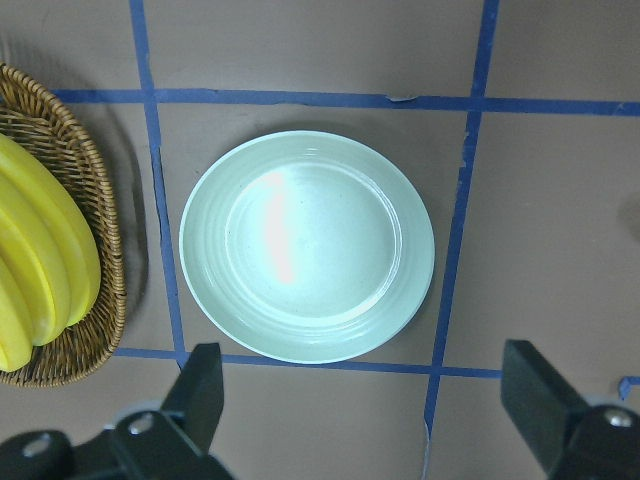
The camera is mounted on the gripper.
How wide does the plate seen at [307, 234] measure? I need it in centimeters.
Roughly 20 centimeters.
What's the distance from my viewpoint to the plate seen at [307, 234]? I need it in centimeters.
Roughly 37 centimeters.
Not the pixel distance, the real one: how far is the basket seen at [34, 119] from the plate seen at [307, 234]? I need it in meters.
Roughly 0.22 meters.
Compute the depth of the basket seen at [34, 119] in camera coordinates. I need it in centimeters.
Roughly 34 centimeters.
